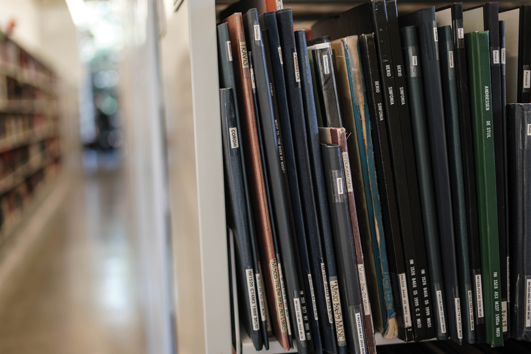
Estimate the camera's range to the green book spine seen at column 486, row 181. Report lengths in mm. 626 mm
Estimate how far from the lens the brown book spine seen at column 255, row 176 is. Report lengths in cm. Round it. 62 cm
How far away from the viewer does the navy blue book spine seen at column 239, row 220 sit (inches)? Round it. 24 in
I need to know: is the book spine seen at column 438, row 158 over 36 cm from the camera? yes
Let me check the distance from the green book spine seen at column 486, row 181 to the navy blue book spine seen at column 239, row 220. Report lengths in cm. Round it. 30 cm
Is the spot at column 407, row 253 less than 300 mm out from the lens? no
